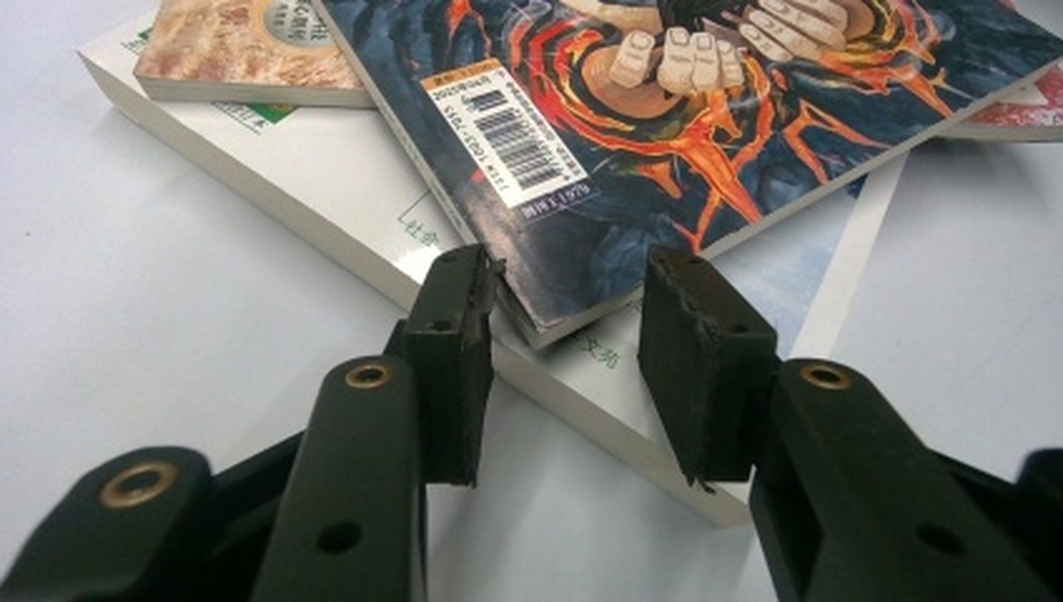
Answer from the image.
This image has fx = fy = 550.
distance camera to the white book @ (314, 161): 12.4 cm
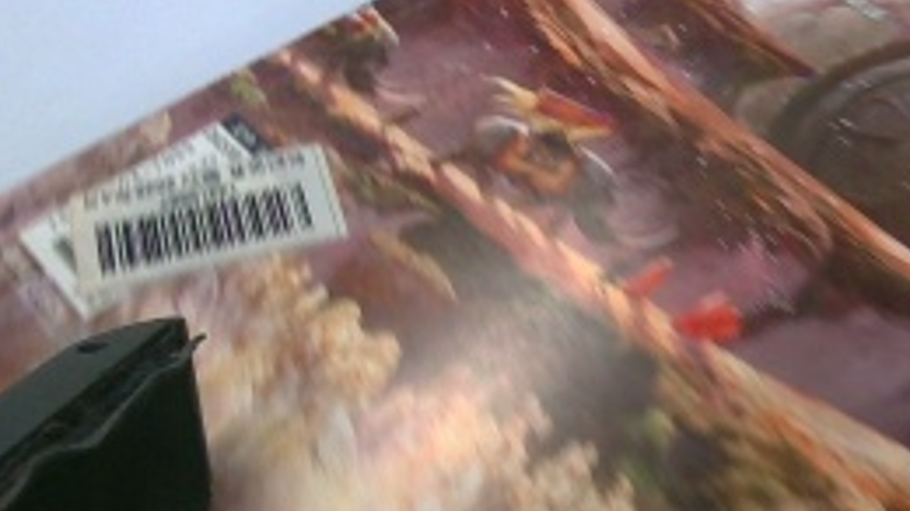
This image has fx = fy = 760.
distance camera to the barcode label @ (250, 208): 12.2 cm
